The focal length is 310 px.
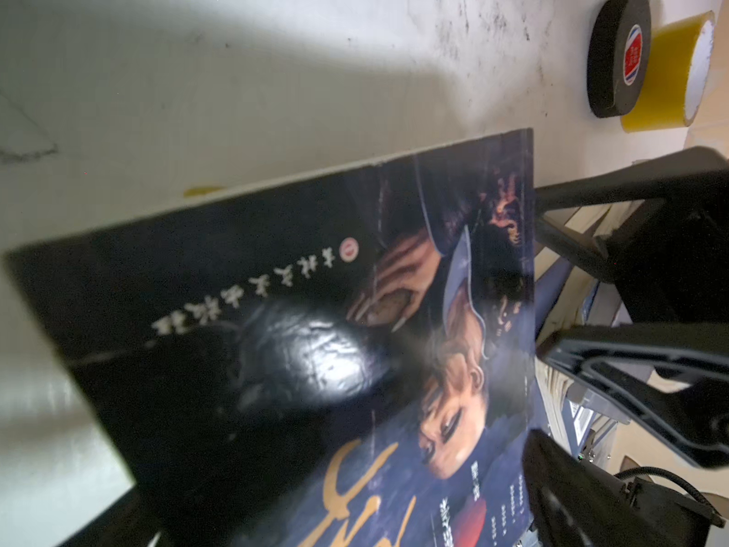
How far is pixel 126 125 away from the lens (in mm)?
91

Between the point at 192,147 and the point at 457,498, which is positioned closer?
the point at 192,147

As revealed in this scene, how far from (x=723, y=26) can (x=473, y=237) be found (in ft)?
2.612

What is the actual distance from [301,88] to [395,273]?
8.1 cm

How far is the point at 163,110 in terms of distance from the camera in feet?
0.311

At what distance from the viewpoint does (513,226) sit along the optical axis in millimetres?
116

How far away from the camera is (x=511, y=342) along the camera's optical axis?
127 millimetres

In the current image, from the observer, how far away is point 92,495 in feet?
0.345

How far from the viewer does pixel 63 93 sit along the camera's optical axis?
8.3 cm

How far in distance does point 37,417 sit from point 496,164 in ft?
0.529

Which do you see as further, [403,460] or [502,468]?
[502,468]

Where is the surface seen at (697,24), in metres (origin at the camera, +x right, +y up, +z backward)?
(0.292, 0.204, -0.259)

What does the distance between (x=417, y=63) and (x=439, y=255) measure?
0.105m

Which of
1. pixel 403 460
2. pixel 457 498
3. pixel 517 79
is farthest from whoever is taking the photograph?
pixel 517 79

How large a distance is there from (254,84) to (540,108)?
0.206 meters

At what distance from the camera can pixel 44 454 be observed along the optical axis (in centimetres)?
9.6

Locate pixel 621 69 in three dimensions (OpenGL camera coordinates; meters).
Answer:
(0.212, 0.158, -0.246)

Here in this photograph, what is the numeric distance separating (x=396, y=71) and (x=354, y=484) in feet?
0.505

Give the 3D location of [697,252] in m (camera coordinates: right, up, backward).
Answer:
(0.166, 0.010, -0.148)

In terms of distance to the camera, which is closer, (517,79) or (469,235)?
(469,235)

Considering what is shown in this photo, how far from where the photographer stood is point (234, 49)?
10.2cm

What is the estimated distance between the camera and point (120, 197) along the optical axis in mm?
93

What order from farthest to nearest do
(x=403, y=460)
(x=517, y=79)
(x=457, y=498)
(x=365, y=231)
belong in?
(x=517, y=79)
(x=457, y=498)
(x=403, y=460)
(x=365, y=231)
